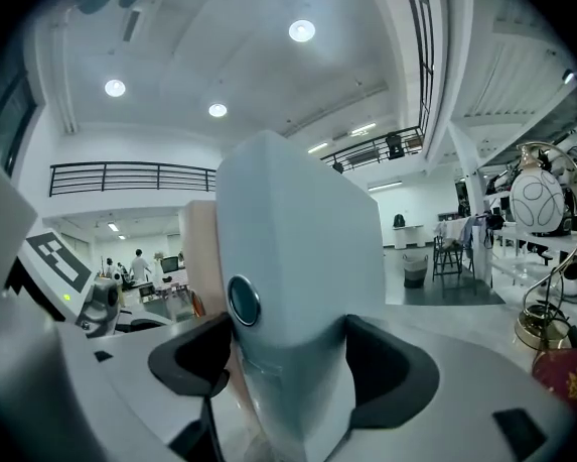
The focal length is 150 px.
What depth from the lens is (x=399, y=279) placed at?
2148 millimetres

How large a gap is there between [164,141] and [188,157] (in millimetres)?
940

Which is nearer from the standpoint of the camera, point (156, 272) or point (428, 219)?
point (156, 272)

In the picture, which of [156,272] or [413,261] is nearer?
[156,272]

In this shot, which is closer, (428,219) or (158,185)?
(158,185)

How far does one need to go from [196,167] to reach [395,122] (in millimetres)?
8621

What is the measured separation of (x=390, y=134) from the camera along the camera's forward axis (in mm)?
3744

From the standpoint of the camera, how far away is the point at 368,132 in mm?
6222

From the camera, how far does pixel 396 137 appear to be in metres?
3.703

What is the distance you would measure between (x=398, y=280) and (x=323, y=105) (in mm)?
6563

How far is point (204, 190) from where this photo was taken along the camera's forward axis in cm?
432.6

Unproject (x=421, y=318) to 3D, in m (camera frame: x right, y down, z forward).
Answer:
(0.381, 0.241, 0.308)

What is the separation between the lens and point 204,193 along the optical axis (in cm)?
422.1

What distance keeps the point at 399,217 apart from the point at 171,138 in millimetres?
7888

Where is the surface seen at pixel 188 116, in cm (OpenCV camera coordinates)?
(-336.6, -396.7, 399.5)

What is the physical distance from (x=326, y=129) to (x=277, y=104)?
2.734 metres

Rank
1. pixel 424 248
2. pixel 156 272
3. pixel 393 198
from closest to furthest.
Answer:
pixel 156 272, pixel 424 248, pixel 393 198

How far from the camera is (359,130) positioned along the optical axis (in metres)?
6.088

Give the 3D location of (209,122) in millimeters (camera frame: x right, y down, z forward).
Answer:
(-2887, -4072, 4670)

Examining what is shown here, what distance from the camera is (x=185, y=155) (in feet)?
13.417

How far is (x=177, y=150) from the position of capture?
3.898m

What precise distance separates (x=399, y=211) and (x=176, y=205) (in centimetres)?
689.6

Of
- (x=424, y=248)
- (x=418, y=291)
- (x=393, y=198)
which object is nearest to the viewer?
(x=418, y=291)
